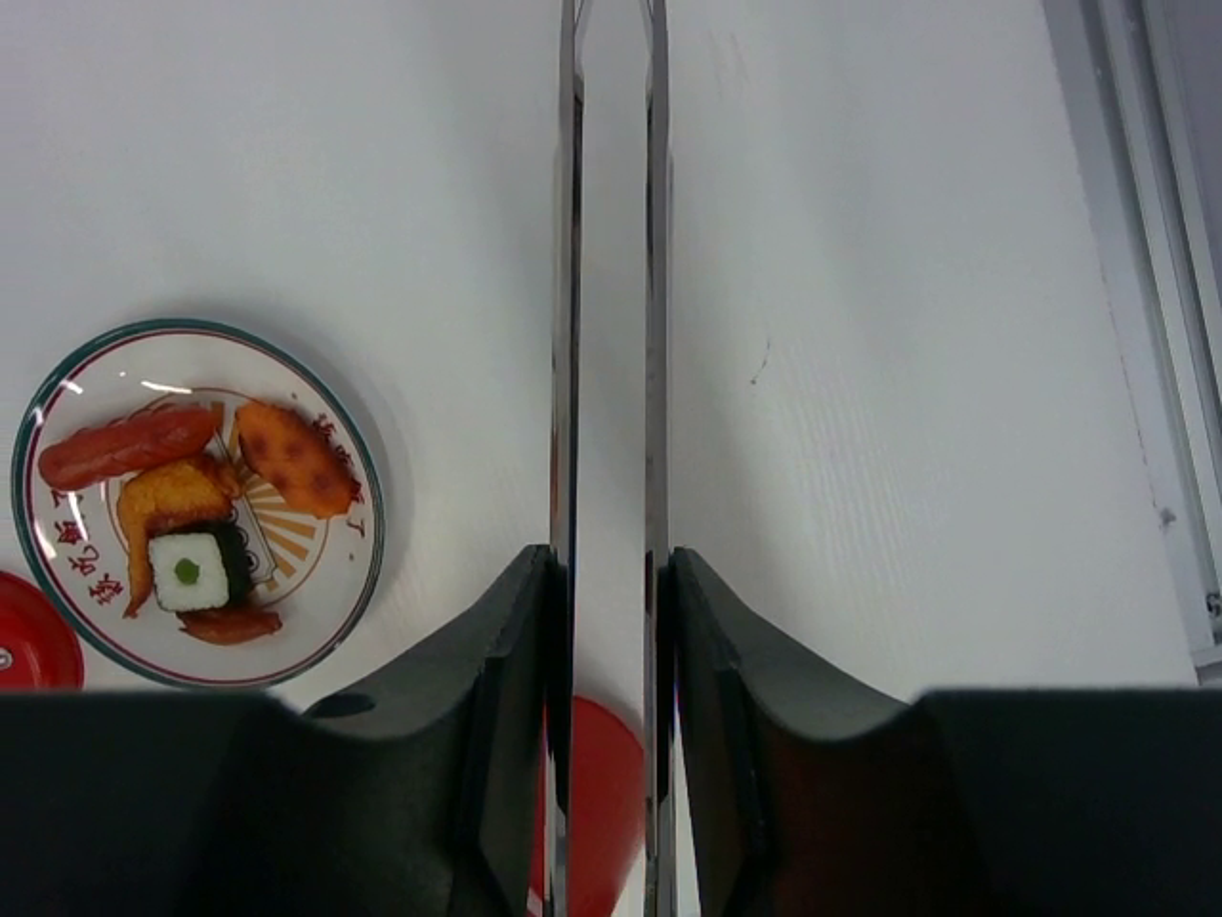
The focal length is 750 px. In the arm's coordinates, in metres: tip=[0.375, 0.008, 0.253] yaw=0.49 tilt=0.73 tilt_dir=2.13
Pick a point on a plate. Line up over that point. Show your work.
Plate: at (316, 568)
Going straight down, the gripper lands at: (645, 435)
Offset right in the image: about -0.179 m
Offset up in the image: about -0.071 m
Image right, in the arm's axes = (cos(yaw), sin(yaw)) = (cos(0.49), sin(0.49)) = (0.882, 0.471)
Image up, in the arm's axes = (-sin(yaw), cos(yaw)) = (-0.471, 0.882)
Move = offset right * image right + offset up * image up = -0.179 * (0.882, 0.471) + (-0.071) * (-0.471, 0.882) = (-0.124, -0.147) m
New position = tip + move = (0.375, 0.008) + (-0.124, -0.147) = (0.251, -0.139) m
Length of the move = sqrt((-0.124)^2 + (-0.147)^2) = 0.192 m
Already lined up (within 0.02 m)? 0.192 >= 0.02, so no
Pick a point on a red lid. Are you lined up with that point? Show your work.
Red lid: at (41, 650)
Going straight down, the gripper lands at: (645, 435)
Offset right in the image: about -0.335 m
Offset up in the image: about -0.117 m
Image right, in the arm's axes = (cos(yaw), sin(yaw)) = (cos(0.49), sin(0.49)) = (0.882, 0.471)
Image up, in the arm's axes = (-sin(yaw), cos(yaw)) = (-0.471, 0.882)
Move = offset right * image right + offset up * image up = -0.335 * (0.882, 0.471) + (-0.117) * (-0.471, 0.882) = (-0.240, -0.261) m
New position = tip + move = (0.375, 0.008) + (-0.240, -0.261) = (0.135, -0.253) m
Length of the move = sqrt((-0.240)^2 + (-0.261)^2) = 0.355 m
Lined up (within 0.02 m)? 0.355 >= 0.02, so no
